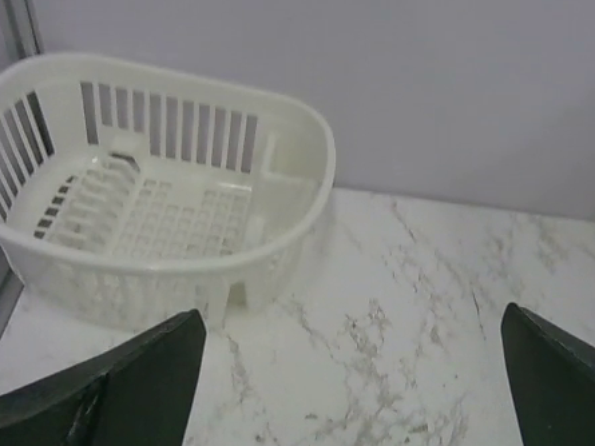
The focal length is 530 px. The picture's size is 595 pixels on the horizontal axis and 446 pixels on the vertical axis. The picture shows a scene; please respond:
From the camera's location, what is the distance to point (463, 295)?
0.731 m

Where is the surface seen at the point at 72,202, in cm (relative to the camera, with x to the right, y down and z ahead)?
(-29.9, -2.6, 74.1)

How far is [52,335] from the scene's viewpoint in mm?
611

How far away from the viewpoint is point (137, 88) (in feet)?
2.424

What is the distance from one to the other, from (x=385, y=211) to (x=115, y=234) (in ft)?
1.301

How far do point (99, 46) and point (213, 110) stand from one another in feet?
0.515

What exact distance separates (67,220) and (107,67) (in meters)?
0.206

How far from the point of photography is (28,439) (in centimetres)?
7.3

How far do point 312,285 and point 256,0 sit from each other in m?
0.362

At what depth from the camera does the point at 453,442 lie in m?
0.575

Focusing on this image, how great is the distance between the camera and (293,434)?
56.2cm

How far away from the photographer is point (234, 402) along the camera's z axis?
0.580 metres

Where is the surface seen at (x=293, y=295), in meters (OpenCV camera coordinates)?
(-0.004, 0.097, 0.693)

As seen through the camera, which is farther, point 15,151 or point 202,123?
point 202,123

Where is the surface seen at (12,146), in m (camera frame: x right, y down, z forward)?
(-0.347, -0.093, 0.689)

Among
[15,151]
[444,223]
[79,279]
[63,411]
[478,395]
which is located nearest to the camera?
[63,411]

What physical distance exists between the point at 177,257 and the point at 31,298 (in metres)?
0.172

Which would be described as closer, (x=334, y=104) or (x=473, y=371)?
(x=473, y=371)

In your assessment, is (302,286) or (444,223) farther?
(444,223)

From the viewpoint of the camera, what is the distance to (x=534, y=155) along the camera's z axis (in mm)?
799

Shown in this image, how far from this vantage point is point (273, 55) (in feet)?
2.312

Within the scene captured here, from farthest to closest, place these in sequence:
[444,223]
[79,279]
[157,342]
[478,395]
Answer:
1. [444,223]
2. [478,395]
3. [79,279]
4. [157,342]

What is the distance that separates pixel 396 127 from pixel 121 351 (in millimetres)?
708
